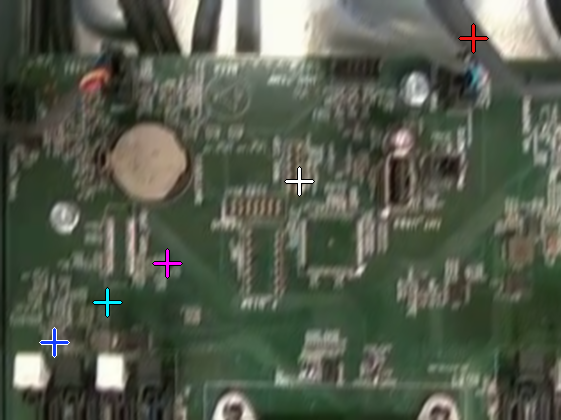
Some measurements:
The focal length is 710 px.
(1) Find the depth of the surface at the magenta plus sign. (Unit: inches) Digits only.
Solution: 7.5
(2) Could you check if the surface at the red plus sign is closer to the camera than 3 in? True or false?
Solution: false
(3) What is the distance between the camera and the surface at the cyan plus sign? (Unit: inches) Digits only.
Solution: 7.5
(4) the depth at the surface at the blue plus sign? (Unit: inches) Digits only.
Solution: 7.5
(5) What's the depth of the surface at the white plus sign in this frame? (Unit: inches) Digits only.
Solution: 7.6
